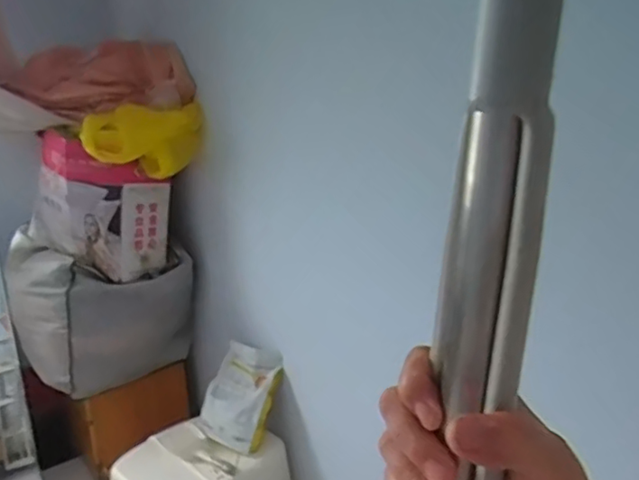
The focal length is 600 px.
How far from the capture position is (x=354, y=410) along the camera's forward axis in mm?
1665

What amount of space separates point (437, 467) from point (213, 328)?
1.91m

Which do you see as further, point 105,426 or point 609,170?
point 105,426

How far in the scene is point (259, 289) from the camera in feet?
6.04

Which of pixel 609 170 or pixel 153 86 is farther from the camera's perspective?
pixel 153 86

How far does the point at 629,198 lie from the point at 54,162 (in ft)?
6.08

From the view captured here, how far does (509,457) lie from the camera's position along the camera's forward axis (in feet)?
0.76

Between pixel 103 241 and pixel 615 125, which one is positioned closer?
pixel 615 125

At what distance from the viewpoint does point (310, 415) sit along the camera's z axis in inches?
71.19

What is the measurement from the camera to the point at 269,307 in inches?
72.67

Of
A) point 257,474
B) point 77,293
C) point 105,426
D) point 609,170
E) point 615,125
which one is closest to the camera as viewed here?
point 615,125

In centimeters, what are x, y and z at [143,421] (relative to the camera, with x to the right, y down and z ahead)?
(-64.7, 66.7, 220.6)

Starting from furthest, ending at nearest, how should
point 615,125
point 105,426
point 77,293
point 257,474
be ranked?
point 105,426
point 77,293
point 257,474
point 615,125

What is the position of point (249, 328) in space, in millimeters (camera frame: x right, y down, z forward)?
(-227, 288, 1950)

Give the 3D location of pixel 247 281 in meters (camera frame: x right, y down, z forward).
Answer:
(-0.223, 0.131, 1.873)

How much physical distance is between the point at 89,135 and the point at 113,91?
17.1 centimetres

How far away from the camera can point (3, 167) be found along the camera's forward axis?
2.04 m

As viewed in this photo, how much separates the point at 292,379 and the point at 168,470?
1.446 ft

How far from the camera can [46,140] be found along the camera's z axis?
6.292ft

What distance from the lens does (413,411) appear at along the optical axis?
0.27 meters

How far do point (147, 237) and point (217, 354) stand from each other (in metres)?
0.48

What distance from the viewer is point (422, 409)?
0.871 feet

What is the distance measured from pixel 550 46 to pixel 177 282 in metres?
1.95
